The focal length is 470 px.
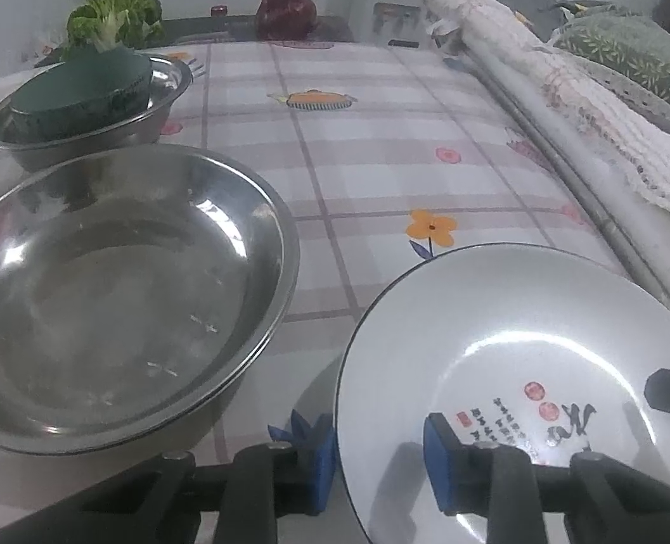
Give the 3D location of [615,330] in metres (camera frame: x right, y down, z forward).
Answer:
(0.133, 0.026, 0.195)

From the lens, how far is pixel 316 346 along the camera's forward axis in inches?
8.72

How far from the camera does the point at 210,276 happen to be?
0.239 m

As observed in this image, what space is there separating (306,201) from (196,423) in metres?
0.164

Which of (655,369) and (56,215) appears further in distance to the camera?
(56,215)

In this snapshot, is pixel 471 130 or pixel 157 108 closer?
pixel 157 108

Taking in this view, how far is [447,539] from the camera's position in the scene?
0.134 m

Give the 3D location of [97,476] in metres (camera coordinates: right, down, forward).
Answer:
(-0.099, 0.080, 0.162)

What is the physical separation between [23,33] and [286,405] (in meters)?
2.181

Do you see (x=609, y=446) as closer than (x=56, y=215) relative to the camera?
Yes

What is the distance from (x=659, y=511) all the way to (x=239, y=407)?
165 millimetres

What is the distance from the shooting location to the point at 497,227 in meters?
0.303

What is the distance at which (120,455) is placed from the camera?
0.170m

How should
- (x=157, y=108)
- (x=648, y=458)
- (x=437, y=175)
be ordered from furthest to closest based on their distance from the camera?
(x=437, y=175), (x=157, y=108), (x=648, y=458)

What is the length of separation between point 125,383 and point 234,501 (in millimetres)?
139

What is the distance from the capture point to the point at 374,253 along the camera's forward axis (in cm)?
27.2

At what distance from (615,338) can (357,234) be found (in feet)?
0.517

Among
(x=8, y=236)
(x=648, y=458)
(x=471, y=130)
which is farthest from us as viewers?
(x=471, y=130)

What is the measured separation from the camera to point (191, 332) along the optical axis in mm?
215

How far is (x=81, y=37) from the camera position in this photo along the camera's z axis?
58.6cm

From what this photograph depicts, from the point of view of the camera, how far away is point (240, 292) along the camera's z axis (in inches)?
8.98

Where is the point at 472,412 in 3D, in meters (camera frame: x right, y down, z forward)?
(0.054, 0.056, 0.177)

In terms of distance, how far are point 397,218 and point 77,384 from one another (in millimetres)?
210
